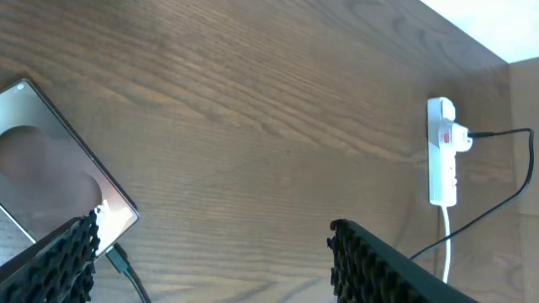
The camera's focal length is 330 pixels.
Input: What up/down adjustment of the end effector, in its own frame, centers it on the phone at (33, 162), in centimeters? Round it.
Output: 8 down
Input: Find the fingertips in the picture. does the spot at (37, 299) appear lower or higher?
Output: lower
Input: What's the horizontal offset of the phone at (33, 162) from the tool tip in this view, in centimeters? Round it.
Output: 16 left
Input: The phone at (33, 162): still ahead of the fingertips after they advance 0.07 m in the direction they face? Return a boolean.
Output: true
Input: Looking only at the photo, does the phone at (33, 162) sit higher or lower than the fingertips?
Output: higher
